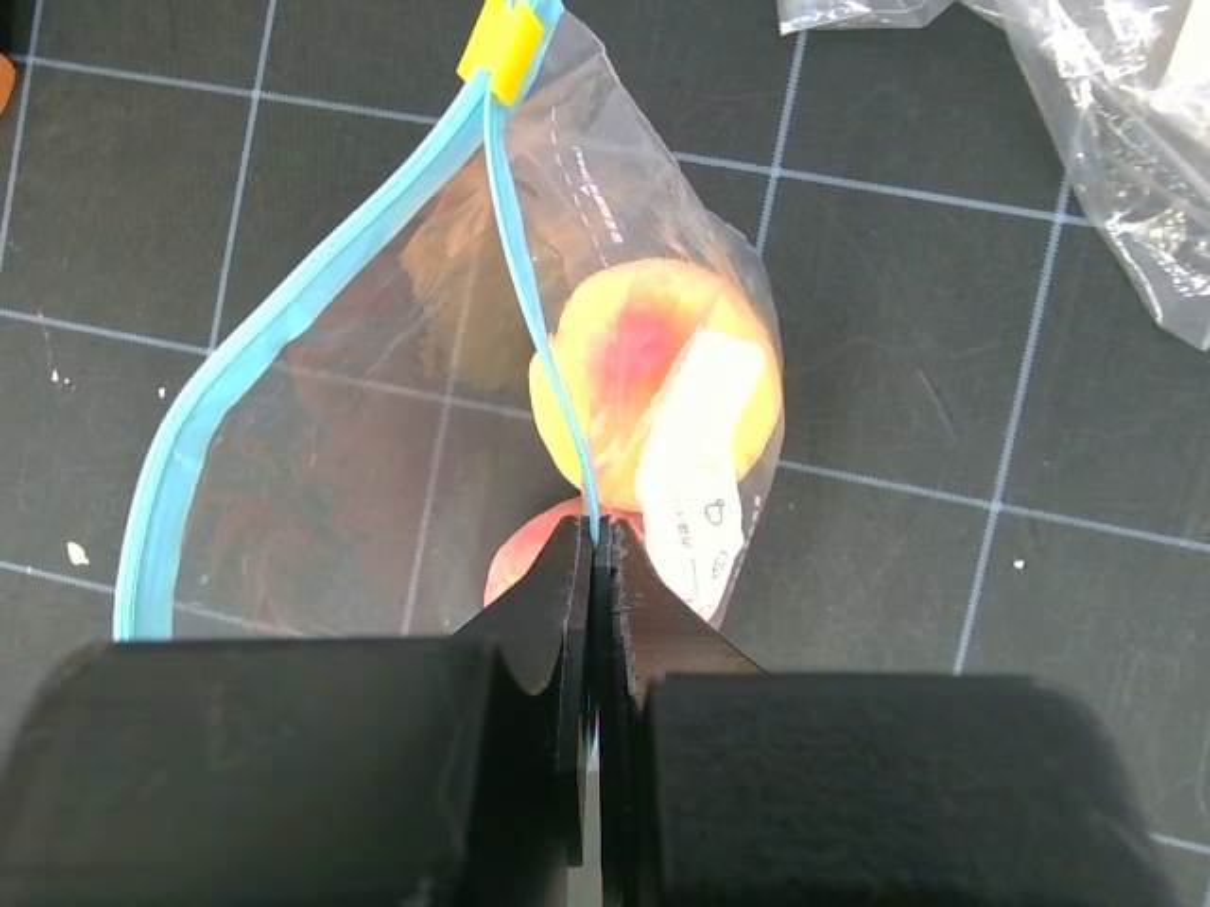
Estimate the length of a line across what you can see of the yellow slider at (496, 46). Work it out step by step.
Physical span ≈ 1.1 cm
Endpoints: (471, 36), (532, 61)
Apparent span = √((532 - 471)² + (61 - 36)²) = 66 px
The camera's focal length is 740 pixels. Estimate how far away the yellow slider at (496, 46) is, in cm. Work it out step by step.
Depth = focal length × physical span / apparent span = 740 × 1.1 / 66 = 12.3 cm
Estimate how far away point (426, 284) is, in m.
0.301
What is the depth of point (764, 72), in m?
0.277
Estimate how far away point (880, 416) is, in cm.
27.6
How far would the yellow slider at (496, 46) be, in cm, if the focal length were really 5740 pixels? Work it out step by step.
Depth = focal length × physical span / apparent span = 5740 × 1.1 / 66 = 95.7 cm
